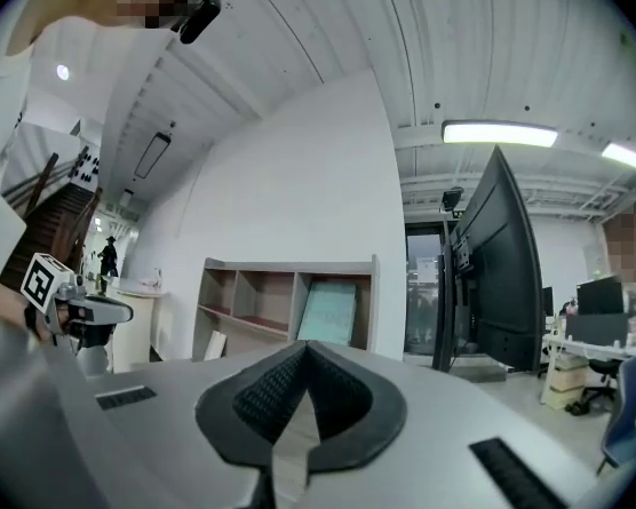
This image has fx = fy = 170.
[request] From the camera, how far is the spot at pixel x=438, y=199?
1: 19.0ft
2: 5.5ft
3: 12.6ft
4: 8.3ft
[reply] 4
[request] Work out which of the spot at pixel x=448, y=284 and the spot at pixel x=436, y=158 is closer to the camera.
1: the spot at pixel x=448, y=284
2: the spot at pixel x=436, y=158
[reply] 1
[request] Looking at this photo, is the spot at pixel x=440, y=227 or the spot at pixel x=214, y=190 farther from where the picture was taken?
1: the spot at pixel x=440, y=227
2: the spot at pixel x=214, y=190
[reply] 1
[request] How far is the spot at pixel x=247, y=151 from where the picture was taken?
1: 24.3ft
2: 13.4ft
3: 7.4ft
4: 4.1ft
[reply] 4
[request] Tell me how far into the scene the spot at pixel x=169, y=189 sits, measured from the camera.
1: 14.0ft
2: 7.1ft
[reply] 2
